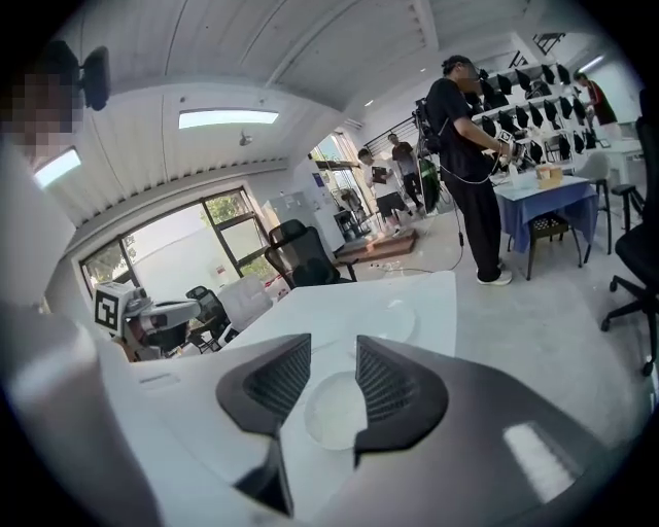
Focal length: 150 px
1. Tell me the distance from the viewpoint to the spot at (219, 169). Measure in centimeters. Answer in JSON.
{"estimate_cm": 239.2}
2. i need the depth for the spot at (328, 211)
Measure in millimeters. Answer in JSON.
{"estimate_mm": 3873}
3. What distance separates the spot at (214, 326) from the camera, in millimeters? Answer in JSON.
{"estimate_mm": 1553}
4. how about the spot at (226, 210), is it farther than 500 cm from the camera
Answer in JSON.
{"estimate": false}
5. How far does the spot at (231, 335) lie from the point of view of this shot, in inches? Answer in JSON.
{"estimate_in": 47.0}
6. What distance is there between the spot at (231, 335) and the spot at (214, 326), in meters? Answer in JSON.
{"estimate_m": 0.647}
